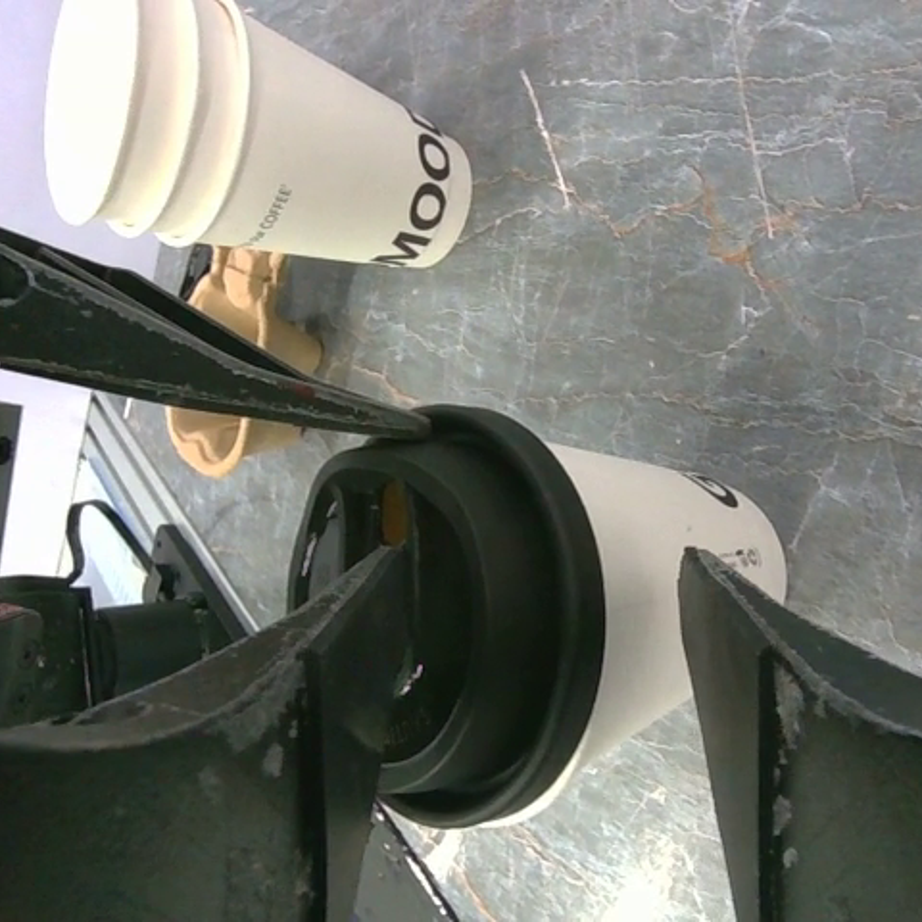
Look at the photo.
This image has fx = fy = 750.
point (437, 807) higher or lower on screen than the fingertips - lower
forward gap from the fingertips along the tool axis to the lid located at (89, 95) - 17 cm
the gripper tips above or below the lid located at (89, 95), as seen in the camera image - below
